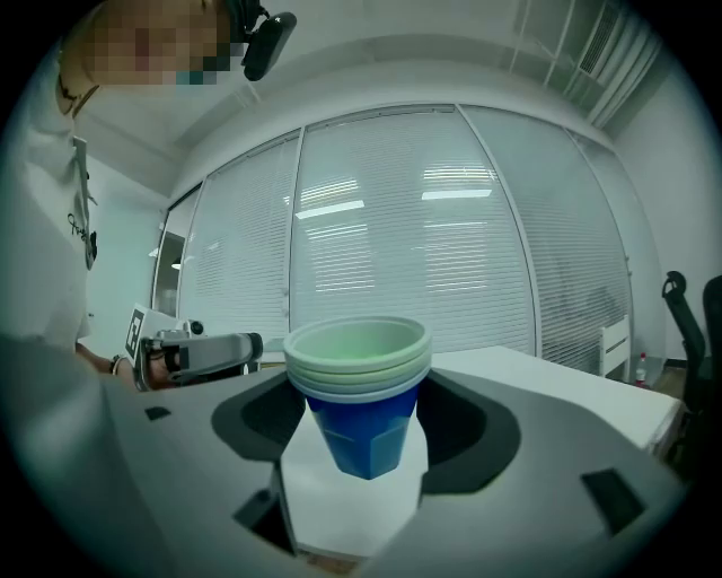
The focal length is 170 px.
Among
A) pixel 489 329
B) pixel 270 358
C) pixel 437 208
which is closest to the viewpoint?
pixel 270 358

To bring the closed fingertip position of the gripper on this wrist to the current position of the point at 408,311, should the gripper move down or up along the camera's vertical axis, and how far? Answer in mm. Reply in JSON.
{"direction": "down", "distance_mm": 54}

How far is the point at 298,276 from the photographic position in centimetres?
76.3

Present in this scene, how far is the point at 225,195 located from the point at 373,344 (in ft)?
5.07

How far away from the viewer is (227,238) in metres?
0.91

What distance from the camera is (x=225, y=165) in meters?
1.08

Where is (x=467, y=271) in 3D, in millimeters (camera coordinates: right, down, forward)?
(435, -50, 624)

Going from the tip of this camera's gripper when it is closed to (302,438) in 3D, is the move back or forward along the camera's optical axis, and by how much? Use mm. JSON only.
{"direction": "forward", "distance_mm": 81}

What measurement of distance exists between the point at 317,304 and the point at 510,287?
827 millimetres

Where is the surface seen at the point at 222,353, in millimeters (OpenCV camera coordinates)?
(-113, 58, 112)

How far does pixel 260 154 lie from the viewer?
1015 millimetres

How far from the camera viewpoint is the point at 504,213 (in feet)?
2.02

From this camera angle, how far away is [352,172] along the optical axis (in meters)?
0.81

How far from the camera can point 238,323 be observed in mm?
788

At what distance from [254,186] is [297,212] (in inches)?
19.02

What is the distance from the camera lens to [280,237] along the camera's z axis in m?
0.82

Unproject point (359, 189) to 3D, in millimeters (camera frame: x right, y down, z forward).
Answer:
(-5, -469, 780)

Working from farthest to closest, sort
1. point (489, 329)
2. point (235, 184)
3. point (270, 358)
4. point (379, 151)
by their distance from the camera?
point (235, 184)
point (379, 151)
point (489, 329)
point (270, 358)

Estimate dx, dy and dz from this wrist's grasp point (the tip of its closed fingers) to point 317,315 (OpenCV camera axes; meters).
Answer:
(-0.178, 0.084, 0.607)

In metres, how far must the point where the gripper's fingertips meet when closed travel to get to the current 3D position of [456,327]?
0.64

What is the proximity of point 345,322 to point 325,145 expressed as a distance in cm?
121.6

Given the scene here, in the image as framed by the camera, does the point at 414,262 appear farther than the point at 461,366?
Yes

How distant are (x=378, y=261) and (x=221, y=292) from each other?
3.027ft

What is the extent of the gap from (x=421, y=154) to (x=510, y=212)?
21.18 inches

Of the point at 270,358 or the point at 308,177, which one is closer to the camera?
the point at 270,358

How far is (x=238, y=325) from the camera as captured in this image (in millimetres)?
786

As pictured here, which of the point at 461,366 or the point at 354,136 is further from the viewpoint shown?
the point at 354,136
